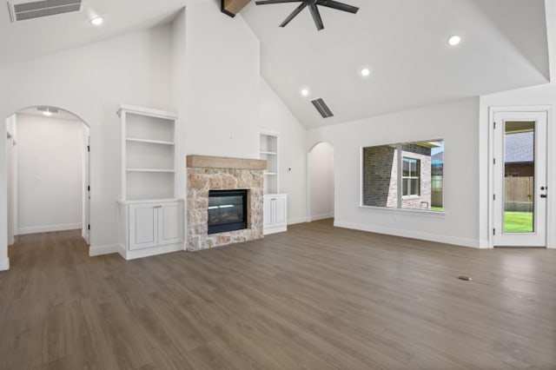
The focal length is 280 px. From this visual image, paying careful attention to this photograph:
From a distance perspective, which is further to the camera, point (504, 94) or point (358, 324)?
point (504, 94)

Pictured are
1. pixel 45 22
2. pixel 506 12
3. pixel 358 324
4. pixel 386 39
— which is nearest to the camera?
pixel 358 324

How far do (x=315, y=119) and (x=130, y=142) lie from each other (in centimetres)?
473

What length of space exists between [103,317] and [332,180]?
799 centimetres

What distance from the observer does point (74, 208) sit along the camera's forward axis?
22.9 ft

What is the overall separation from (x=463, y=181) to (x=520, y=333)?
11.9 ft

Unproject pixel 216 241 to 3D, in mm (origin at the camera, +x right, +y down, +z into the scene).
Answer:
(-1149, 1067, 5191)

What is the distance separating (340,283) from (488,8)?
4.26 m

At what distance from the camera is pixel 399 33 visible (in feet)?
15.3

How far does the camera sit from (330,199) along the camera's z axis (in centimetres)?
939

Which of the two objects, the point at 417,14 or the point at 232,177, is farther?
the point at 232,177

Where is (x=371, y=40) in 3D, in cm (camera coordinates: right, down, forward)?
(169, -262, 501)

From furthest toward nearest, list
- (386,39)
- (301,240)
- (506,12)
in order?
(301,240), (386,39), (506,12)

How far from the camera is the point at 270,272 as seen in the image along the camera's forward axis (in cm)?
372

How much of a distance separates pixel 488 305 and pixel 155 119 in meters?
5.61

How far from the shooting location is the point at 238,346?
6.77 ft

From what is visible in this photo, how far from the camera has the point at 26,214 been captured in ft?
20.9

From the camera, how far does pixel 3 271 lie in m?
3.81

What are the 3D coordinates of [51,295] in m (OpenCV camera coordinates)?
(-2.46, 1.20, 3.01)

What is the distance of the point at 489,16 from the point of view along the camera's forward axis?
3.91 m

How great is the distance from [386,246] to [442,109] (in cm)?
293

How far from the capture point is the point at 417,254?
15.0 feet

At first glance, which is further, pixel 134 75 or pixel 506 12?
pixel 134 75
